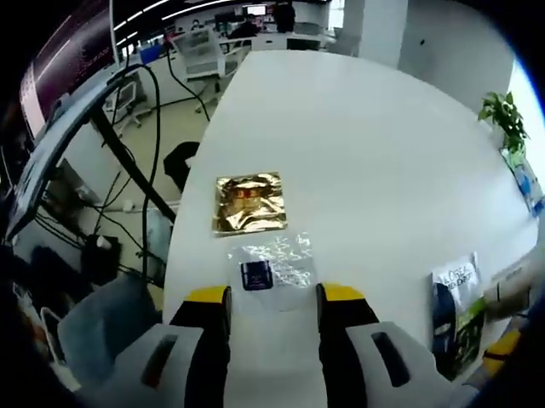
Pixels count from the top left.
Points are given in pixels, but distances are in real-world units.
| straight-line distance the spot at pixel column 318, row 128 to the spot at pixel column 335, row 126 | 3 cm |
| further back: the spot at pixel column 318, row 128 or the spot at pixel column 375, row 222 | the spot at pixel column 318, row 128 |
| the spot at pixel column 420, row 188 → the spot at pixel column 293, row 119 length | 20 cm |
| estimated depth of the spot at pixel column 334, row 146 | 20 cm |
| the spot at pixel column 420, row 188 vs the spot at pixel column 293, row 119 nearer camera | the spot at pixel column 420, row 188 |
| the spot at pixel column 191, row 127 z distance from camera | 158 cm |
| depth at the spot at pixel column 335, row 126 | 23 cm |
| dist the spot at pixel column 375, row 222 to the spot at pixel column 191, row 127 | 190 cm |
